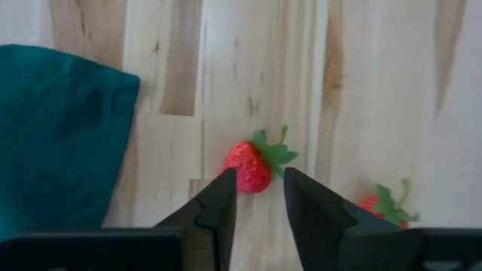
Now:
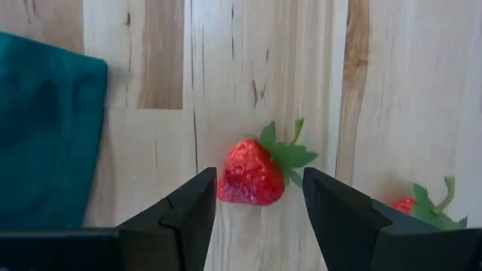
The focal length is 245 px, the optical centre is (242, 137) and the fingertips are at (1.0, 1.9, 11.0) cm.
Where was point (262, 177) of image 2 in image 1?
[254, 168]
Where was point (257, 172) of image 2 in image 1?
[251, 164]
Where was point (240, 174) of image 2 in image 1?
[237, 166]
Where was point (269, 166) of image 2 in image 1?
[260, 161]
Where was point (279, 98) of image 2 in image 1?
[270, 110]
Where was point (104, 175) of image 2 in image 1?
[128, 165]
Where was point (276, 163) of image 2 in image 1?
[265, 160]
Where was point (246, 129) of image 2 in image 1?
[243, 133]
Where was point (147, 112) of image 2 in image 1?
[167, 117]
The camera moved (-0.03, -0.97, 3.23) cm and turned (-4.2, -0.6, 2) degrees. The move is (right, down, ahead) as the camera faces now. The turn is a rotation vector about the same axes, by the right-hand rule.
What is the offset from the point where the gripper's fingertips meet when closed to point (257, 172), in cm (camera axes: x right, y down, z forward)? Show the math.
Same point in image 1: (251, 164)
Lens distortion: small
Without the rotation = (251, 164) rotated by (4.2, 0.6, -2) degrees = (254, 146)
Disparity in y = 146 - 172 = -26 px
Pixels from centre = 146 - 137 = 9 px
Depth = (focal length * move down - pixels from centre * move ahead) / disparity = (245 * (-0.97) - 9 * 3.23) / (-26) = (-237.65 - 29.07) / (-26) = -266.72 / (-26) = 10.3 cm
Right of the camera = (x - centre x) * depth / focal length = (257 - 242) * 10.3 / 245 = 0.6 cm
Down from the camera = (y - centre y) * depth / focal length = (172 - 137) * 10.3 / 245 = 1.5 cm
From the fingertips = (right, down, depth) - fingertips = (0.6, 1.5, 10.3) - (1.0, 1.9, 11.0) = (-0.4, -0.4, -0.7) cm
Would closing now pinch that exact spot? yes
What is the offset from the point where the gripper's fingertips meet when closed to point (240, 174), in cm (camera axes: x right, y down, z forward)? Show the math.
Same point in image 1: (237, 166)
Lens distortion: small
Without the rotation = (237, 166) rotated by (4.2, 0.6, -2) degrees = (240, 148)
Disparity in y = 148 - 174 = -26 px
Pixels from centre = 148 - 137 = 11 px
Depth = (focal length * move down - pixels from centre * move ahead) / disparity = (245 * (-0.97) - 11 * 3.23) / (-26) = (-237.65 - 35.53) / (-26) = -273.18 / (-26) = 10.5 cm
Right of the camera = (x - centre x) * depth / focal length = (240 - 242) * 10.5 / 245 = -0.1 cm
Down from the camera = (y - centre y) * depth / focal length = (174 - 137) * 10.5 / 245 = 1.6 cm
From the fingertips = (right, down, depth) - fingertips = (-0.1, 1.6, 10.5) - (1.0, 1.9, 11.0) = (-1.1, -0.3, -0.5) cm
Would closing now pinch that exact spot? yes
